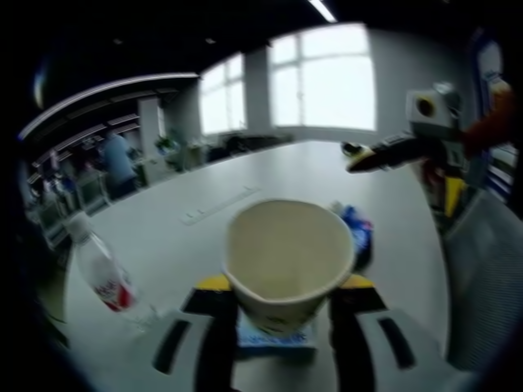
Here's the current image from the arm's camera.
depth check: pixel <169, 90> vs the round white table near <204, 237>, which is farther Pixel <169, 90>
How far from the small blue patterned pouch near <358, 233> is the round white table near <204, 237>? 31.4 centimeters
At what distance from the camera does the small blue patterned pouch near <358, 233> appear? 28.8 centimeters
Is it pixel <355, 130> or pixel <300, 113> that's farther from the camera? Pixel <300, 113>
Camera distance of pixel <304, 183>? 61.5 centimeters
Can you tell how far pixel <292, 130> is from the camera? 264.1 centimeters
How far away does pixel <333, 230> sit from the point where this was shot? 10.0 centimeters
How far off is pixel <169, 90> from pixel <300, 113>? 436.1 centimeters
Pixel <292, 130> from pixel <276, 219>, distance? 279.4 centimeters
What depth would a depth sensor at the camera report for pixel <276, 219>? 11.2 centimeters
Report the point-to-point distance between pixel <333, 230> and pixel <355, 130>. 241.7 centimeters
